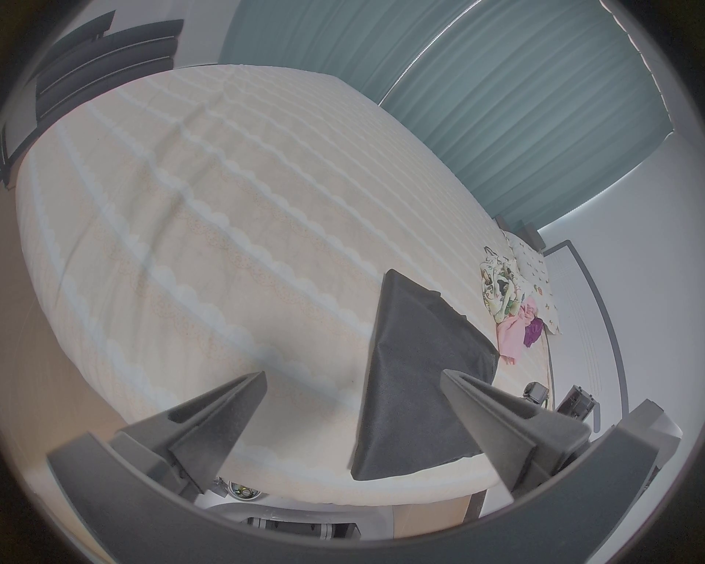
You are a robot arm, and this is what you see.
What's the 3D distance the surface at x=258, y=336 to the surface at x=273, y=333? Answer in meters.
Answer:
0.013m
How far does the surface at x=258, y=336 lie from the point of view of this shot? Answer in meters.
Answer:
Its depth is about 0.146m.
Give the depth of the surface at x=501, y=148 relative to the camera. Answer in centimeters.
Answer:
Depth: 98.6cm.
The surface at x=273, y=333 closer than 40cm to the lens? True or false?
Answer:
true
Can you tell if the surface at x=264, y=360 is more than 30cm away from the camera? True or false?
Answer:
false
